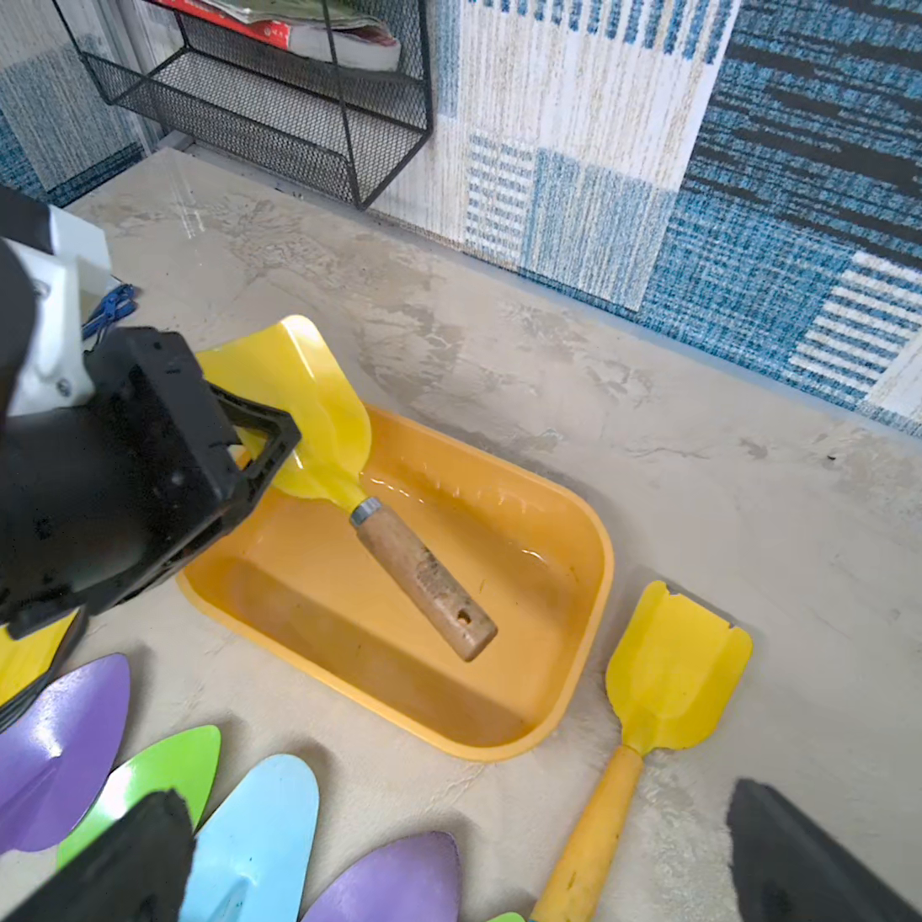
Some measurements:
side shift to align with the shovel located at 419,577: Left 0.8 inches
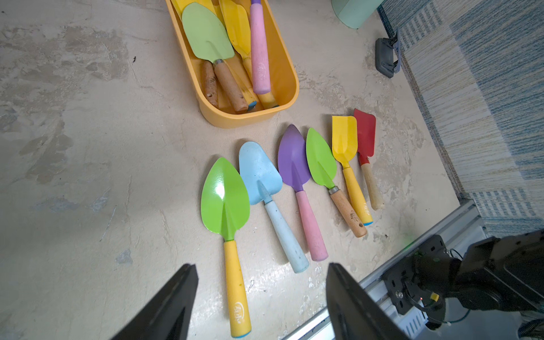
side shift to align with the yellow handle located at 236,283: Left 1.4 inches
